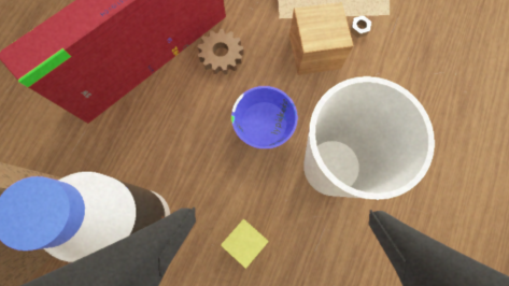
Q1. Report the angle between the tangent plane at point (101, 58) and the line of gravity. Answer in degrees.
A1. 0°

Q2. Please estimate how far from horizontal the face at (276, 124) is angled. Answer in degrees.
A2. 0°

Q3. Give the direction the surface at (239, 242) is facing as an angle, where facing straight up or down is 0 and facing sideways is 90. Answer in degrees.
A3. 0°

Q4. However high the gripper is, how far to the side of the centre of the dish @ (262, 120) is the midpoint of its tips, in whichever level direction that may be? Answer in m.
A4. 0.08 metres

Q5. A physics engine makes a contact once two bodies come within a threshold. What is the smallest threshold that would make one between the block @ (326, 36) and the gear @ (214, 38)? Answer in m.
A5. 0.04 metres

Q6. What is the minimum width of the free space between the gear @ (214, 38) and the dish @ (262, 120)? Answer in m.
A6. 0.03 metres

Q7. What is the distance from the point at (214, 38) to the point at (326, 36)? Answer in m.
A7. 0.10 metres

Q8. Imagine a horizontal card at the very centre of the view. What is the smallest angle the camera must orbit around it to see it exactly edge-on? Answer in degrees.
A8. 76°

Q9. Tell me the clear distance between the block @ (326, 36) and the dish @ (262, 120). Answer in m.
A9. 0.03 metres

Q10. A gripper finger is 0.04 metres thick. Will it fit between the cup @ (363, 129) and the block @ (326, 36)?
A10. Yes

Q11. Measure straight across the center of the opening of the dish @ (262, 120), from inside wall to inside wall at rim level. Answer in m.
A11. 0.05 metres

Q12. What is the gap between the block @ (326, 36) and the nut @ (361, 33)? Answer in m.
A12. 0.02 metres

